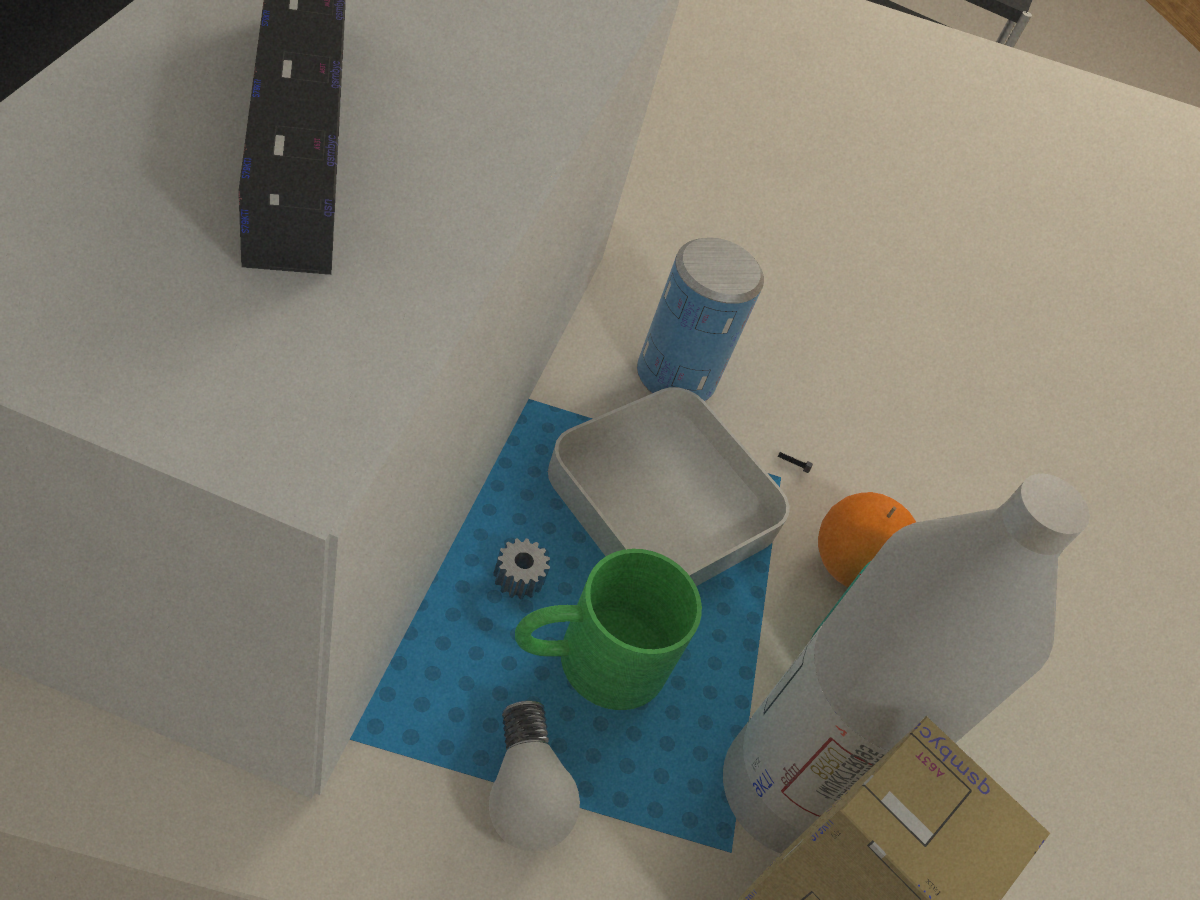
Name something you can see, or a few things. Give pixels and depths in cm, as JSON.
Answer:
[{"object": "box", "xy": [293, 138], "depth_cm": 48.8}, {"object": "gear", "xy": [521, 568], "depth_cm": 72.4}]

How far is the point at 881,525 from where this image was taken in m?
0.757

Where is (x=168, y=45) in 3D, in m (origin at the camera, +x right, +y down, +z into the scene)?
(-0.224, -0.210, 0.579)

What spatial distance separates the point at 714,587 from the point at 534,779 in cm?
21.8

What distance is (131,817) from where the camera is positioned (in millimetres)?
600

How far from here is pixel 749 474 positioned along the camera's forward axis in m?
0.825

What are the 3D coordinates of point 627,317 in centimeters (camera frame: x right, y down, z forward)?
(2.3, -10.9, 92.0)

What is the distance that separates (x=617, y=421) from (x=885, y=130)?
0.553 m

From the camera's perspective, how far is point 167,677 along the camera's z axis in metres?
0.566

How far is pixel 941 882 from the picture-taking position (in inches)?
18.06

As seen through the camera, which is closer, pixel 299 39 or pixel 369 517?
pixel 369 517

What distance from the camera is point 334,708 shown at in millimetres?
562

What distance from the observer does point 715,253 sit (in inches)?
31.62

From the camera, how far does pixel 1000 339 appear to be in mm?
1009

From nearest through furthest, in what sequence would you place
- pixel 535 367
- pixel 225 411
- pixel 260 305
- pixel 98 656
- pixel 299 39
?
1. pixel 225 411
2. pixel 260 305
3. pixel 299 39
4. pixel 98 656
5. pixel 535 367

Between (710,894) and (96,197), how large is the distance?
19.35 inches

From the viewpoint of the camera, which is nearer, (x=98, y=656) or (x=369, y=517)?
(x=369, y=517)

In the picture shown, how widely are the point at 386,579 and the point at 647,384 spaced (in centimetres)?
35.9
